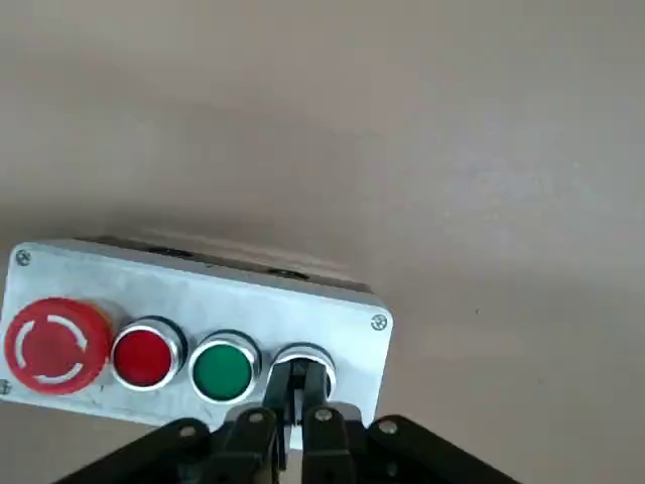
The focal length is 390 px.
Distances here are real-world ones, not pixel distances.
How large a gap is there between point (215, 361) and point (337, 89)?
0.530ft

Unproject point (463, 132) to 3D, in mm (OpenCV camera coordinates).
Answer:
(82, -65, 229)

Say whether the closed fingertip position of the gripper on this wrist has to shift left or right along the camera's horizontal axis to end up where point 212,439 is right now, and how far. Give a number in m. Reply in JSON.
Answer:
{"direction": "left", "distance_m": 0.022}

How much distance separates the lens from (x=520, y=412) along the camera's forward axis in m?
0.245

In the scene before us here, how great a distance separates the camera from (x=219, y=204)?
230 millimetres

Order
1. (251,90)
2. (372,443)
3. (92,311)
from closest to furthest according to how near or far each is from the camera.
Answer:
1. (372,443)
2. (92,311)
3. (251,90)

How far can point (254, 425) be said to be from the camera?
105 mm

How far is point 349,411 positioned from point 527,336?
15.9 cm

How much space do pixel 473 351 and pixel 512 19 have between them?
0.649 feet

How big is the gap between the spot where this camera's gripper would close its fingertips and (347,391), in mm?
26

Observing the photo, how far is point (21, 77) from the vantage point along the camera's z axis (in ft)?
0.729

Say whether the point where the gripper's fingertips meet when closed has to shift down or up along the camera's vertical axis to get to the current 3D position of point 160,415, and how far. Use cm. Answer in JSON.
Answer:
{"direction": "down", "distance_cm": 2.1}

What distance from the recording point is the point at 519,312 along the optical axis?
239mm

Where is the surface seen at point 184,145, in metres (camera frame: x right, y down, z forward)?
(-0.081, -0.057, 0.227)

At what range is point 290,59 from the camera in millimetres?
224

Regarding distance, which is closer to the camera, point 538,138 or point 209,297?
point 209,297

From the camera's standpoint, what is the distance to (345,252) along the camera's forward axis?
9.21 inches

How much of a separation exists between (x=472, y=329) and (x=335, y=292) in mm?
108

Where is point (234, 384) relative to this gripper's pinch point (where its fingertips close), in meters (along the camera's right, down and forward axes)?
(-0.028, 0.003, 0.003)

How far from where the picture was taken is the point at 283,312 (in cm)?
16.7

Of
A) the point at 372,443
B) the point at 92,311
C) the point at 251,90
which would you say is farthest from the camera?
the point at 251,90

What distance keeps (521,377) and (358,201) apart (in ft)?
0.494

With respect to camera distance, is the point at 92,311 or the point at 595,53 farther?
the point at 595,53

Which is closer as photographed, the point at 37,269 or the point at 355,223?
the point at 37,269

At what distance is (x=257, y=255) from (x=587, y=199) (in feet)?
0.660

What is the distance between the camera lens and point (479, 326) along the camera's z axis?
0.239 m

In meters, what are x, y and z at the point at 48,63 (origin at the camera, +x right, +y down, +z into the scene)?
(-0.157, -0.104, 0.222)
